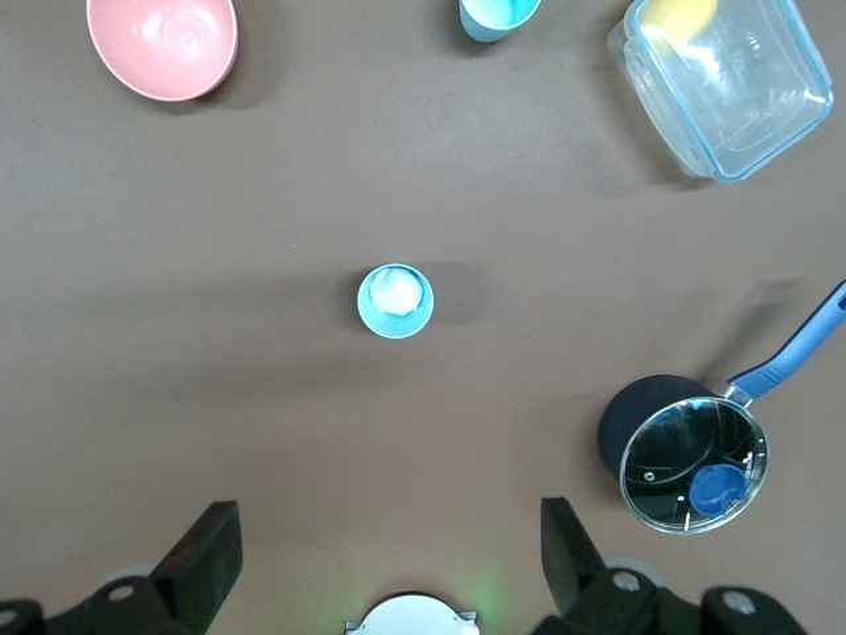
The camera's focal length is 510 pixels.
| the blue cup @ 389,324 real width (millimeters) | 85 |
| the blue cup @ 389,324 depth estimate (millimeters) | 589 |
